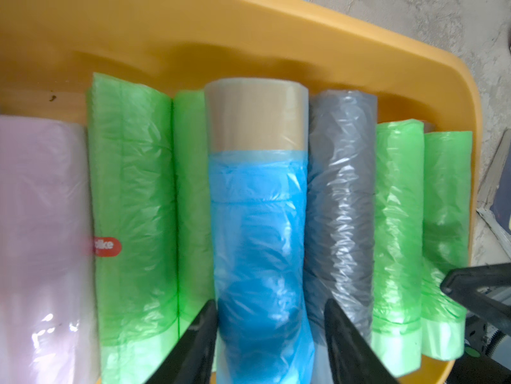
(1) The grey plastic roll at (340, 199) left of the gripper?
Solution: No.
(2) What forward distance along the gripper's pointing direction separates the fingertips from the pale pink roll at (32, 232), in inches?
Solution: ~0.5 inches.
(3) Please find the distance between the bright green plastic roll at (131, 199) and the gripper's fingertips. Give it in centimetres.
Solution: ~8.2 centimetres.
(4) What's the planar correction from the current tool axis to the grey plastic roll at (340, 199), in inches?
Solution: Right 1.3 inches, up 1.4 inches.
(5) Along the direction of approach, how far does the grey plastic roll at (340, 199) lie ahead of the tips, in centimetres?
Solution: ~2.7 centimetres.
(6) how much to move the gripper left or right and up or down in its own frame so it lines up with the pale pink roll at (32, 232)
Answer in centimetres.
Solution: Left 10.5 centimetres, up 2.9 centimetres.
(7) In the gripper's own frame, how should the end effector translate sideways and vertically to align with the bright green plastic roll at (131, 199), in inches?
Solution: Left 2.7 inches, up 1.4 inches.
